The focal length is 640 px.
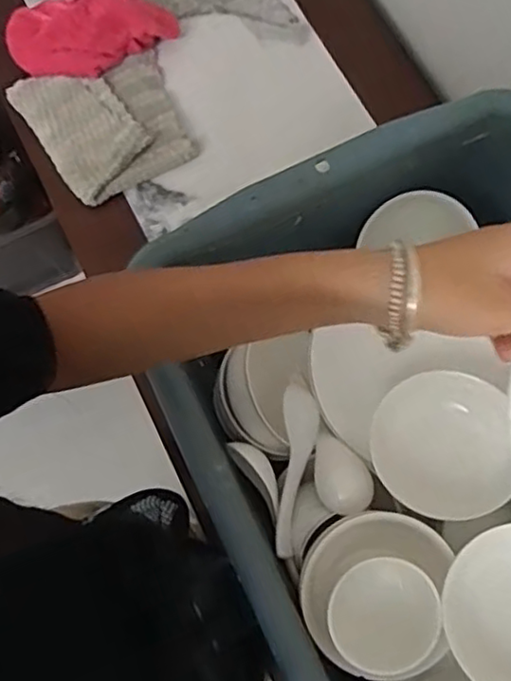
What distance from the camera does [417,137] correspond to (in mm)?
534

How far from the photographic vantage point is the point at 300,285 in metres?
0.327

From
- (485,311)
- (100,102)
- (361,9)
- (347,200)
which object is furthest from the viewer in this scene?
(361,9)

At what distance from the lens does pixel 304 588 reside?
1.450 feet

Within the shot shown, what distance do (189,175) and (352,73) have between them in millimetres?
310

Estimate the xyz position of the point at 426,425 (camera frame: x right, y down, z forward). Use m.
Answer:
(0.130, 0.065, 0.482)

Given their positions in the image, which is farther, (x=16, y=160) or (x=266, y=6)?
(x=16, y=160)

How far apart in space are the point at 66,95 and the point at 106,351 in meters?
0.433

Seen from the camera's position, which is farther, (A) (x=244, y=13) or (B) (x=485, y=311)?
(A) (x=244, y=13)

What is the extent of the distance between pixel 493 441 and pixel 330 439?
12.6cm

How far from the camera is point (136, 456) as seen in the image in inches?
29.72

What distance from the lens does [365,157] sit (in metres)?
0.529

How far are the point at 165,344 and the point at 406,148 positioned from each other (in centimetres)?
28.6

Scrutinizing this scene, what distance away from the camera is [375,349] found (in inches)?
30.11

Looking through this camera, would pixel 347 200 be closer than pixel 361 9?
Yes

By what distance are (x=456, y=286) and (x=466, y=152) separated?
286 mm

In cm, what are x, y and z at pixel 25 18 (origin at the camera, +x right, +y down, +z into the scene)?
(-25.6, -35.7, 75.3)

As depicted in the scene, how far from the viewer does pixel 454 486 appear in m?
0.474

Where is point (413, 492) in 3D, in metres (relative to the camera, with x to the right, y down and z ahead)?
(0.121, 0.117, 0.481)

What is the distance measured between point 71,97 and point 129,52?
0.089 meters

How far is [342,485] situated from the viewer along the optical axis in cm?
48.7

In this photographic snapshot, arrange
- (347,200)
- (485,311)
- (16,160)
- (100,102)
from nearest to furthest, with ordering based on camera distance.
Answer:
(485,311), (347,200), (100,102), (16,160)

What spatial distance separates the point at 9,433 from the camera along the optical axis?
0.723m
